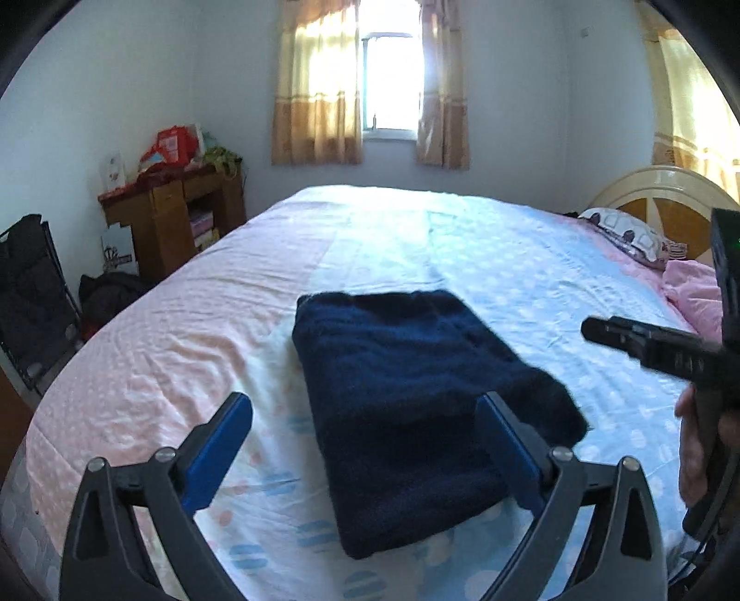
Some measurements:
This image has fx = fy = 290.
* **estimated depth of the surface at [423, 101]:** 62.9 in.
* **estimated depth of the surface at [208, 456]:** 2.8 in.
* **estimated depth of the surface at [212, 151]:** 73.3 in.
* **estimated depth of the surface at [336, 328]:** 11.7 in.
* **estimated depth of the surface at [373, 284]:** 19.4 in.
* **estimated depth of the surface at [171, 389]:** 10.5 in.
